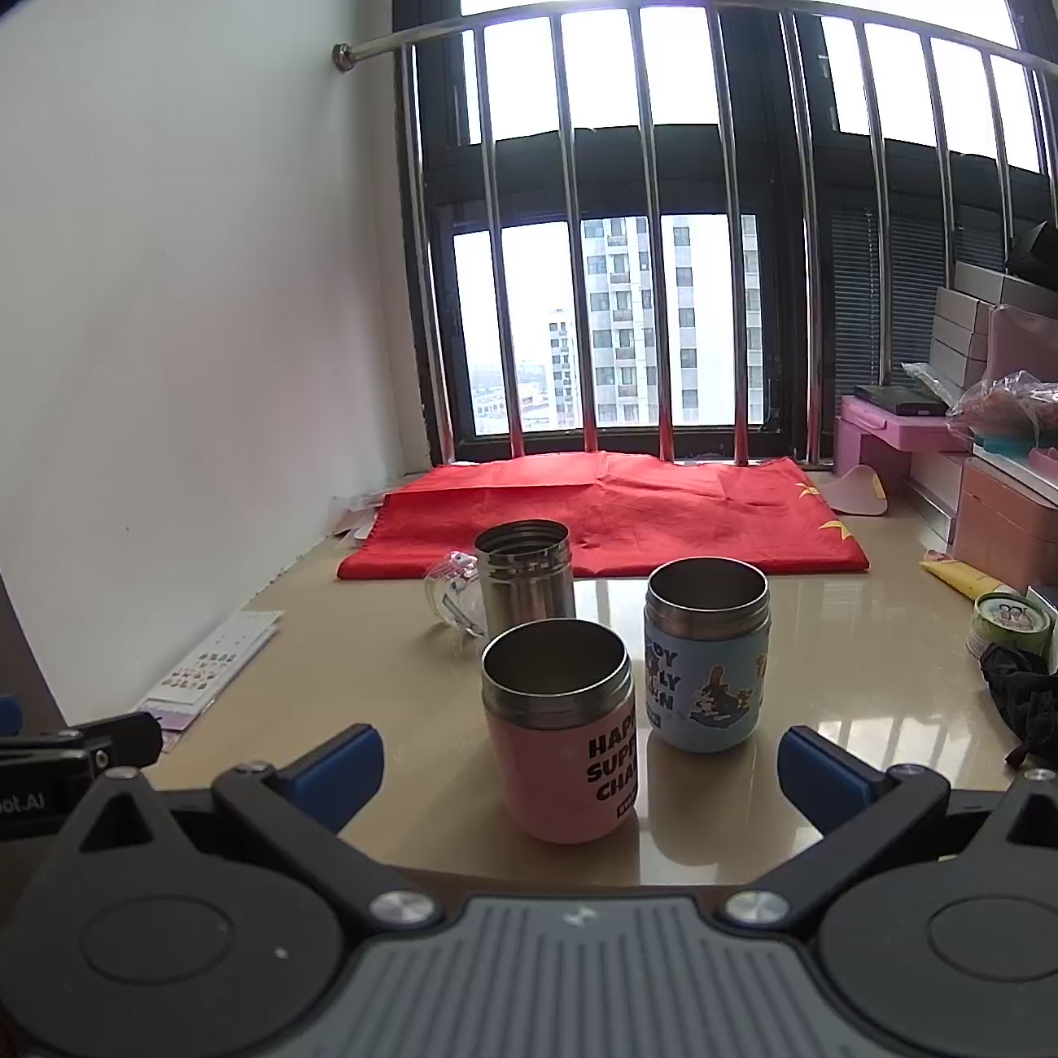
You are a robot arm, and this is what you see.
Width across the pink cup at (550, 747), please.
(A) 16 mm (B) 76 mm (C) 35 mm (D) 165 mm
B

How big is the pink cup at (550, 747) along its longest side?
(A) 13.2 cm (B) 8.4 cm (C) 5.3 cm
A

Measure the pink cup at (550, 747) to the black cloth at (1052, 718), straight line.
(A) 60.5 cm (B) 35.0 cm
B

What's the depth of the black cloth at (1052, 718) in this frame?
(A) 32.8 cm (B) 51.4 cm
A

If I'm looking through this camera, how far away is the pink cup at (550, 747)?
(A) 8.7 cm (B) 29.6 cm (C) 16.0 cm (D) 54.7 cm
B

